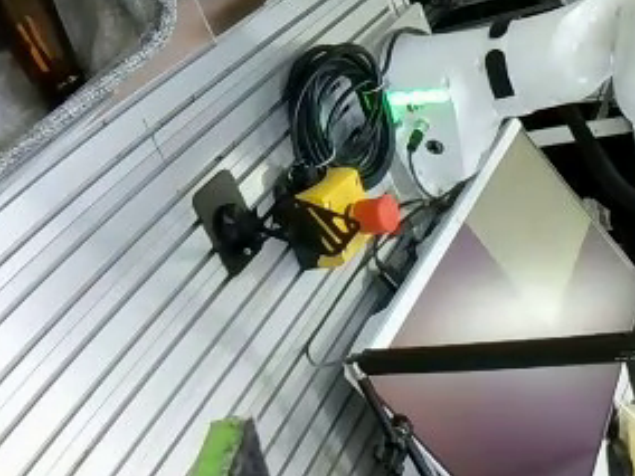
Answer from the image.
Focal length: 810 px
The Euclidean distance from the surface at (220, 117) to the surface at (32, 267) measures 254 millimetres.
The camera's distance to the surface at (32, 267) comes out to 560 millimetres.
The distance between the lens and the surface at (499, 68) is 895 millimetres.
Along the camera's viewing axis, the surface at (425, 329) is 894 millimetres out.
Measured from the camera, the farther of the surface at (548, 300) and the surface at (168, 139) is the surface at (548, 300).
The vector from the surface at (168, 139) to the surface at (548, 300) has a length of 615 millimetres.
